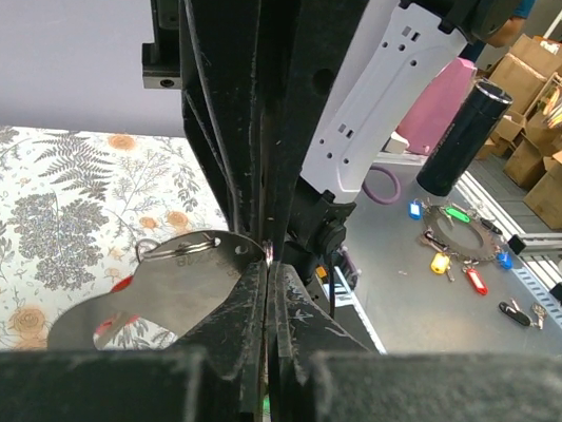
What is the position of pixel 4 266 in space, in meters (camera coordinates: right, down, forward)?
(-0.286, 0.057, 0.464)

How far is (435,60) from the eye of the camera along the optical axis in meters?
0.412

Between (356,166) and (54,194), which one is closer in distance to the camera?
(356,166)

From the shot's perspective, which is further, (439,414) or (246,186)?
(246,186)

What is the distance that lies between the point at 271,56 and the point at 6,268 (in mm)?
443

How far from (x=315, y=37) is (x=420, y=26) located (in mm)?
322

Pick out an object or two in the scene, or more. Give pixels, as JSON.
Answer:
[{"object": "keyring", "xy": [169, 276]}]

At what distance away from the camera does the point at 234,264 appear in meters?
0.160

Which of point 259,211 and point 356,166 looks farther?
point 356,166

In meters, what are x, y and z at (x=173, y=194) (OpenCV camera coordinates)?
(-0.150, -0.023, 0.632)

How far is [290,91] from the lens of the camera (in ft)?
0.451

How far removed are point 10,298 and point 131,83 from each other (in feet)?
1.221

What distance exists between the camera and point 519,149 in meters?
3.185

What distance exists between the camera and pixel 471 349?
1.924ft

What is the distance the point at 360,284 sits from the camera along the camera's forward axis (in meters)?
0.614

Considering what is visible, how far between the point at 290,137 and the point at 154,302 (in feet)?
0.258

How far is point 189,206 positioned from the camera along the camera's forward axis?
626 millimetres

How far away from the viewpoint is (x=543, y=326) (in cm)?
67.1
